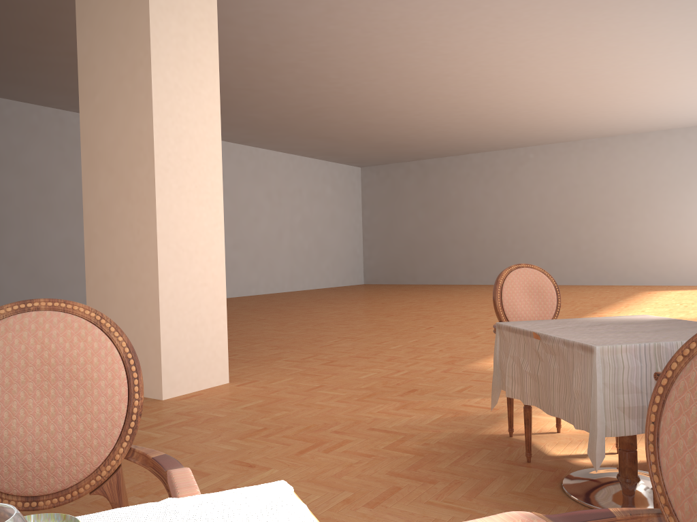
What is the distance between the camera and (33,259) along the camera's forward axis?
11.3 metres

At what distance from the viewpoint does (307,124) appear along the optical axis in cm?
1364

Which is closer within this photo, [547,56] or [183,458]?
[183,458]

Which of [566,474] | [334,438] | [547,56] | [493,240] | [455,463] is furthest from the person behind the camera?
[493,240]

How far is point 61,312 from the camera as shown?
1.23 meters

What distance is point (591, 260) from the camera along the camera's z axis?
1655 centimetres

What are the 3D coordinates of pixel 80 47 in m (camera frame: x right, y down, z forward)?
(-2.10, -1.74, 4.74)

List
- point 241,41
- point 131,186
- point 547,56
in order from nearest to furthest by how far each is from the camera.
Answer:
point 131,186
point 241,41
point 547,56

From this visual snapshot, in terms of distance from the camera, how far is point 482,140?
1622 cm

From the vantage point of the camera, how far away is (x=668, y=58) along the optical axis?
377 inches

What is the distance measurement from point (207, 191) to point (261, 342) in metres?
2.82

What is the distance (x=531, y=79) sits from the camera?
1060 cm

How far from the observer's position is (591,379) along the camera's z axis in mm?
2037

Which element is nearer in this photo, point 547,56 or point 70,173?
point 547,56

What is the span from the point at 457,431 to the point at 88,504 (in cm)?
190

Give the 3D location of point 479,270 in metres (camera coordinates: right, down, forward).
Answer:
(3.99, 0.06, 18.38)

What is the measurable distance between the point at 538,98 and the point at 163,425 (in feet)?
34.4

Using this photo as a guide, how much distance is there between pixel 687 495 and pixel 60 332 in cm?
112

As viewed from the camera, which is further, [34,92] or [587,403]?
[34,92]

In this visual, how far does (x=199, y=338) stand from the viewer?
462cm

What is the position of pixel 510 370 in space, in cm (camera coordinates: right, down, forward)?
(70, 44, 260)

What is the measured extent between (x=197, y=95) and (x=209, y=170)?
22.5 inches

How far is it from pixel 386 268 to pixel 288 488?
63.7 feet
